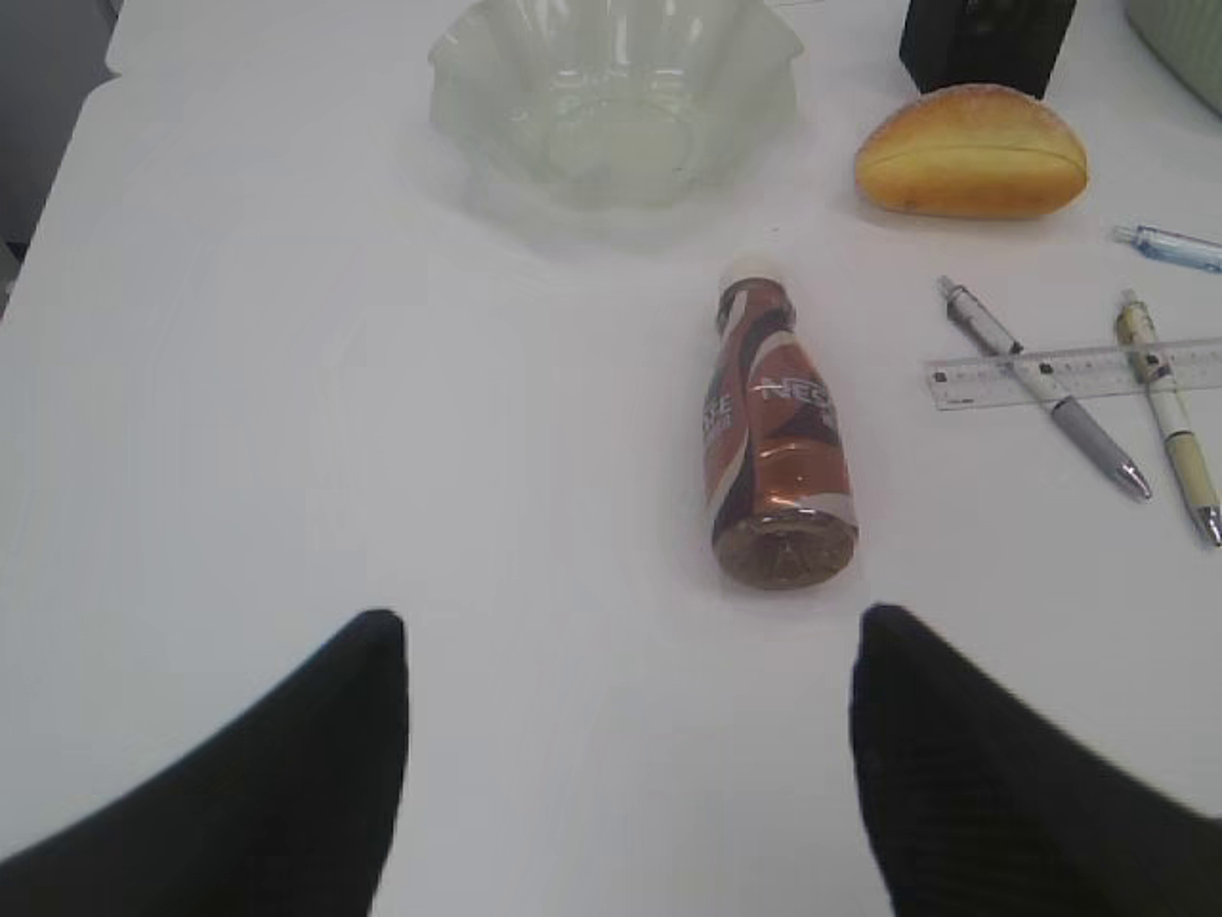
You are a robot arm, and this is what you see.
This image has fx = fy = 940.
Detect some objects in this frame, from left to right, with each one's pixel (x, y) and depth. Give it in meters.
- translucent bowl: [592, 102]; 0.609 m
- brown plastic bottle: [776, 472]; 0.356 m
- pen: [965, 310]; 0.473 m
- clear ruler: [972, 383]; 0.447 m
- bread roll: [978, 149]; 0.484 m
- pen: [1133, 325]; 0.462 m
- pen: [1156, 243]; 0.501 m

